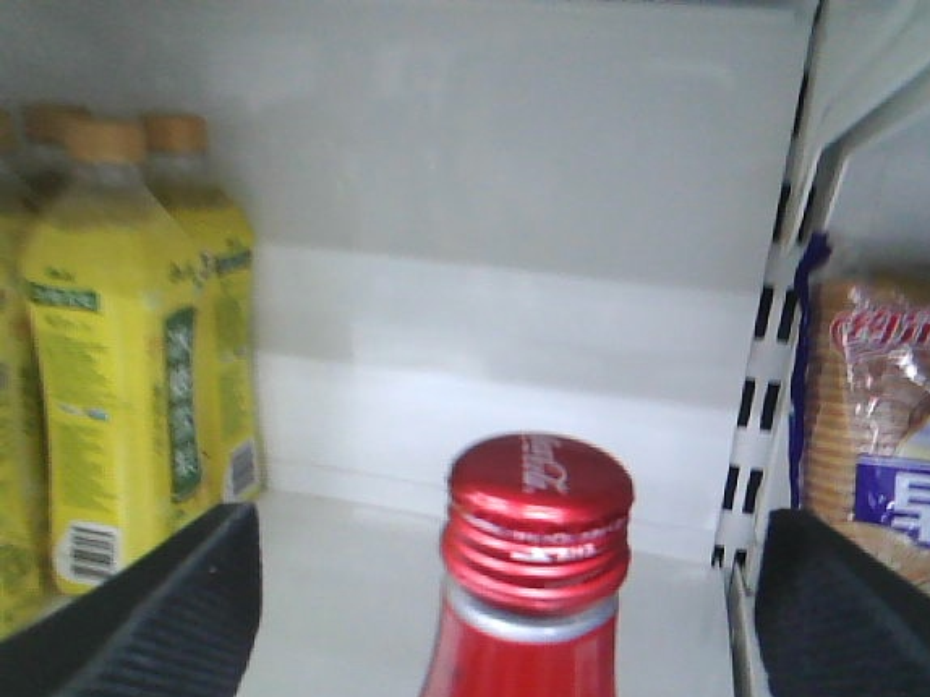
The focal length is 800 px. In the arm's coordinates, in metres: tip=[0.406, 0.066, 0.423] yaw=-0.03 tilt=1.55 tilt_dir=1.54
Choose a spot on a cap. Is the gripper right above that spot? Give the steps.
Cap: at (541, 511)
Where the gripper would land: (518, 560)
Offset right in the picture ≈ 0.001 m
Offset up in the picture ≈ -0.013 m (measured in the arm's xy plane; from this camera angle, the point appears above the landing spot)
Picture right, in the arm's axes = (cos(yaw), sin(yaw)) = (cos(-0.03), sin(-0.03)) = (1.000, -0.030)
Picture up, in the arm's axes = (-sin(yaw), cos(yaw)) = (0.030, 1.000)
Move = offset right × picture right + offset up × picture up = 0.001 × (1.000, -0.030) + (-0.013) × (0.030, 1.000) = (0.001, -0.013) m
Goal = tip + move = (0.406, 0.066) + (0.001, -0.013) = (0.407, 0.053) m
Length of the move = √(0.001² + (-0.013)²) = 0.013 m
Lined up (within 0.02 m)? 0.013 < 0.02, so yes
